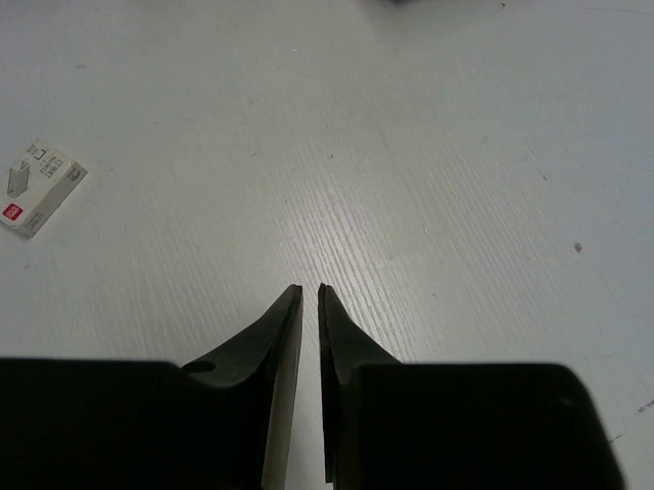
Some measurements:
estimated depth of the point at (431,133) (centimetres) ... 29
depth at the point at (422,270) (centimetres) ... 27
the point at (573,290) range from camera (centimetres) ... 27
